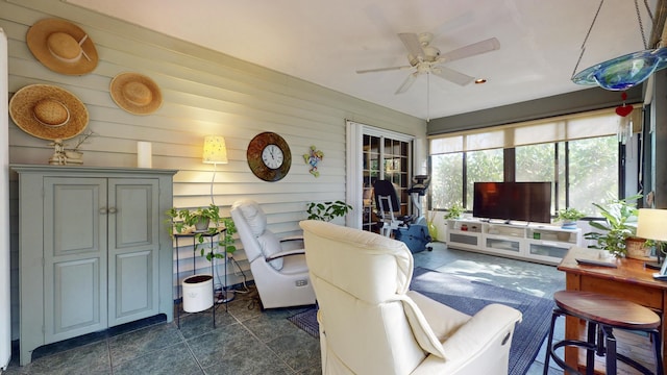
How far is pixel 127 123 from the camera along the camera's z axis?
2541 mm

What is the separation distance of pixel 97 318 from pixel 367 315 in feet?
7.49

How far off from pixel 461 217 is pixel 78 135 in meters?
5.74

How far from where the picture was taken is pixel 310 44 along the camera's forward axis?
2.90 m

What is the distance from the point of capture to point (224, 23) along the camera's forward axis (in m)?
2.55

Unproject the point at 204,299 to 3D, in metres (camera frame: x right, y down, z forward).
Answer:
(-1.15, 1.00, 2.48)

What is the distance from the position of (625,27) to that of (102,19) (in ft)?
15.3

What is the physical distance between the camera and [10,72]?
2.06m

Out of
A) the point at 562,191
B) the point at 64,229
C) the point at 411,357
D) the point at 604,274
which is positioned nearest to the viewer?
the point at 411,357

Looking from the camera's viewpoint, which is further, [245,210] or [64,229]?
[245,210]

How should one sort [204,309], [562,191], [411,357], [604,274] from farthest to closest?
[562,191], [204,309], [604,274], [411,357]

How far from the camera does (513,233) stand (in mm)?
4645

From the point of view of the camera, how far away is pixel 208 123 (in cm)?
303

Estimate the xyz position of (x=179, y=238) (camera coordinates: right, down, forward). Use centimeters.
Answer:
(-151, 50, 273)

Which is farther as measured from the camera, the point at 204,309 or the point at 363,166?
the point at 363,166

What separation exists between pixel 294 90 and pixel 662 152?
367cm

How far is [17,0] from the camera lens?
2.08 m

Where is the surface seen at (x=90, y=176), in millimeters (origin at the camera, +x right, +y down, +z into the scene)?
(-1828, -82, 2096)

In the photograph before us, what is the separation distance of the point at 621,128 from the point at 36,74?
21.5 ft

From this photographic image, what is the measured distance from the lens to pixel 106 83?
2441mm

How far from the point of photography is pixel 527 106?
4.79 m

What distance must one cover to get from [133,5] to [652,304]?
4.11 meters

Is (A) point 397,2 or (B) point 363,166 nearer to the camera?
(A) point 397,2
